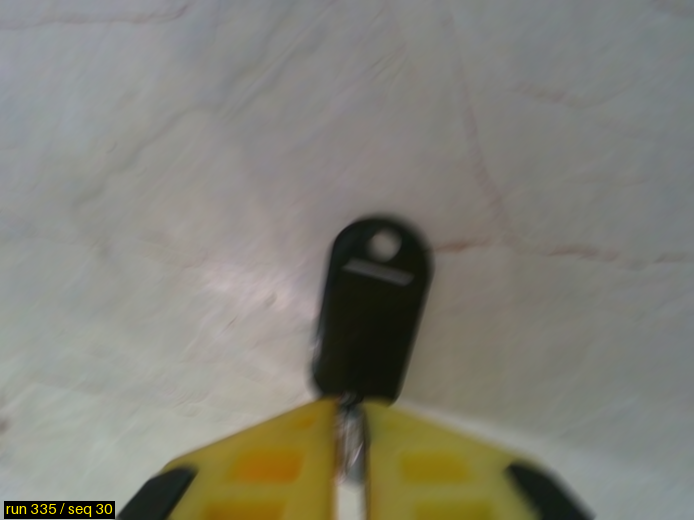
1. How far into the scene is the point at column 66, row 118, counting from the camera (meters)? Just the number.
0.102
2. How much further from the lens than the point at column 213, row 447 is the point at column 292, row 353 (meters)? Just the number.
0.036
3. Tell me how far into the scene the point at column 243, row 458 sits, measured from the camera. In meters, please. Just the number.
0.070
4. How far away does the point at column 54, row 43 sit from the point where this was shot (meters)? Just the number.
0.096
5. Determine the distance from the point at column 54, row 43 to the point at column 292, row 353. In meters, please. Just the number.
0.090
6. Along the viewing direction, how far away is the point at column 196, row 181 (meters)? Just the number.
0.097
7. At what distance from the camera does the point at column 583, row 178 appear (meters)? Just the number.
0.076
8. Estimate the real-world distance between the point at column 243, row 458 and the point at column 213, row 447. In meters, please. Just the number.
0.005
